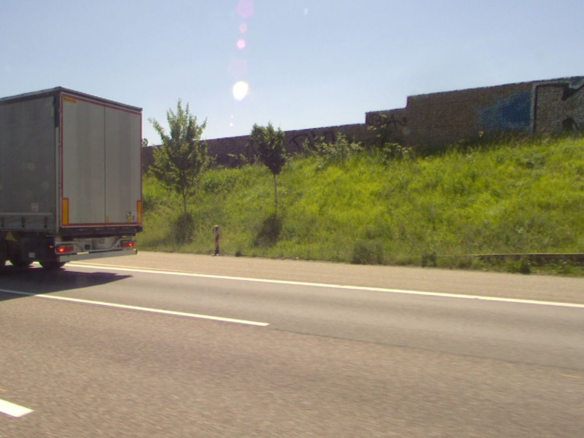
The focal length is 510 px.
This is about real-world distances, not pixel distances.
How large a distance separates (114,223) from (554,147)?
1725 cm

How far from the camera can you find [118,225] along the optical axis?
11.2 metres

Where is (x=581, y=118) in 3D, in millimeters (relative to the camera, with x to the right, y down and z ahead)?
(11367, -3892, 22223)

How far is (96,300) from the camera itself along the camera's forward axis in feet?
27.3

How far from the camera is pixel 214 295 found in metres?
9.16

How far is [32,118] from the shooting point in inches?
399

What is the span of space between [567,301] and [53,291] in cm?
909

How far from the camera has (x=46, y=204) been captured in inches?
391

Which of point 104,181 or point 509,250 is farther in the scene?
point 509,250

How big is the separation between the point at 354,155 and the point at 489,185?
6912 mm

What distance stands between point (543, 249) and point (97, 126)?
1306cm

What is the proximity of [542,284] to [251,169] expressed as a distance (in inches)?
692

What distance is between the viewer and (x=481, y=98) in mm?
23488

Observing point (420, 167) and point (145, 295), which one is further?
point (420, 167)

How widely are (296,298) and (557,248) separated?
10228 mm

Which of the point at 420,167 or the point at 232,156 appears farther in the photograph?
the point at 232,156

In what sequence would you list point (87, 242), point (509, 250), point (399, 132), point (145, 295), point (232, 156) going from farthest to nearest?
point (232, 156) → point (399, 132) → point (509, 250) → point (87, 242) → point (145, 295)

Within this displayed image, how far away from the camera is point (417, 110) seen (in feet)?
81.4

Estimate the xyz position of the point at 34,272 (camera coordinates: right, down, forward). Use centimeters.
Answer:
(-642, 130, 1199)

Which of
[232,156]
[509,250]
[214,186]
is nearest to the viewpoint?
[509,250]

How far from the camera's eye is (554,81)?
880 inches

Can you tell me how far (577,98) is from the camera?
72.7ft

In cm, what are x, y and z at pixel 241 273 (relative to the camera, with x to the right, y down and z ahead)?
(-127, 129, 1262)
